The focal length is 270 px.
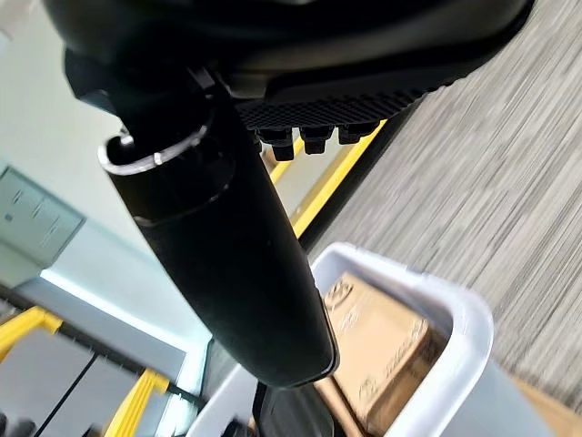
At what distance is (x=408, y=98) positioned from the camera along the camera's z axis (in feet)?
0.206

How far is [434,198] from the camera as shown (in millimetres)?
1209

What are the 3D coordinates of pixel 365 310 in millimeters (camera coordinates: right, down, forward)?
(119, 131, 425)

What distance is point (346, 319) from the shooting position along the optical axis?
17.71 inches

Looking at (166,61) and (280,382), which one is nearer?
(166,61)

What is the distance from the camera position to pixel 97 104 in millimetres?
51

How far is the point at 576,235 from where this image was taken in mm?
640

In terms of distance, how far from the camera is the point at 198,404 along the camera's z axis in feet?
3.156

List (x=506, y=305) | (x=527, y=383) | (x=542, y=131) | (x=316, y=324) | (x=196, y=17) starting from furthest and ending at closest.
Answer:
(x=542, y=131), (x=506, y=305), (x=527, y=383), (x=316, y=324), (x=196, y=17)

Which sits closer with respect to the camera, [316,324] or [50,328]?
[316,324]

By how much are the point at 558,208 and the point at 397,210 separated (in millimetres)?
692

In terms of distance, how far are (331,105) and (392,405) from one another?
375 mm

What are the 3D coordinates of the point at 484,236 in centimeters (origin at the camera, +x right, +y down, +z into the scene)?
(61.7, 3.0, 86.1)

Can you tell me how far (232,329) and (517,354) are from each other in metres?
0.778

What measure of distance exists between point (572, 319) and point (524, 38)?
163.6 centimetres

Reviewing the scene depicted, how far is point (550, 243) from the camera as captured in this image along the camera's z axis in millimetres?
679

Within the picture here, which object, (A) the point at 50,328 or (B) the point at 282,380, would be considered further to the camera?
(A) the point at 50,328

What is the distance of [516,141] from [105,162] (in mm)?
1334

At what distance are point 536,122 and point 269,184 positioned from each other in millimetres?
1347

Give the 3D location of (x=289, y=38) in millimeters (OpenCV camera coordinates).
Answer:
(0, -31, 46)

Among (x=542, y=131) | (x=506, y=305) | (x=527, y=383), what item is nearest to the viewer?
(x=527, y=383)

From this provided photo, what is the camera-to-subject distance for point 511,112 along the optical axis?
45.07 inches

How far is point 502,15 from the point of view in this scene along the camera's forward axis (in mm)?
47
